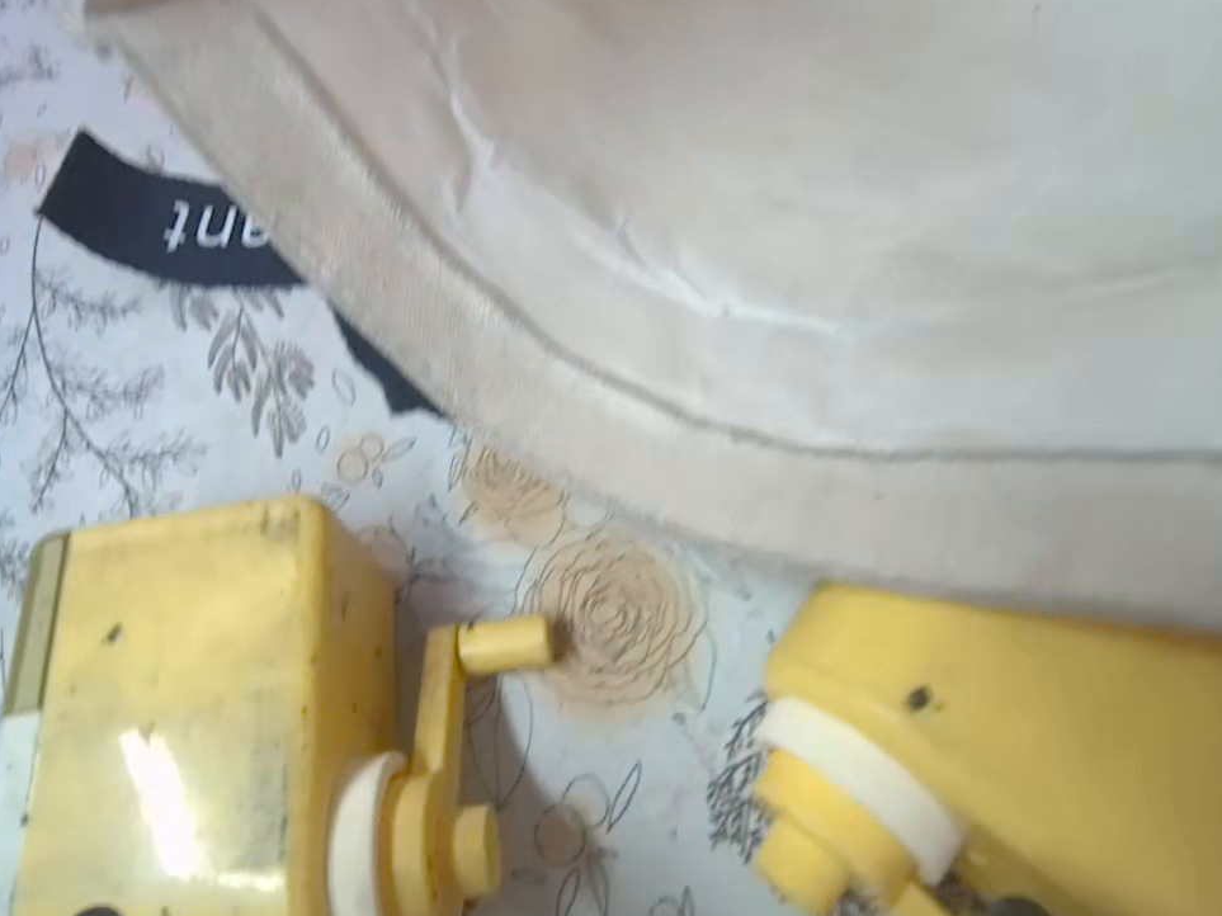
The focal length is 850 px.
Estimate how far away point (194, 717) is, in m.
0.145
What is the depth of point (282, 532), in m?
0.157
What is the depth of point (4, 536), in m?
0.227
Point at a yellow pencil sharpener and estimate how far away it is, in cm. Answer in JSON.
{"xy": [204, 793], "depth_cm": 14.0}
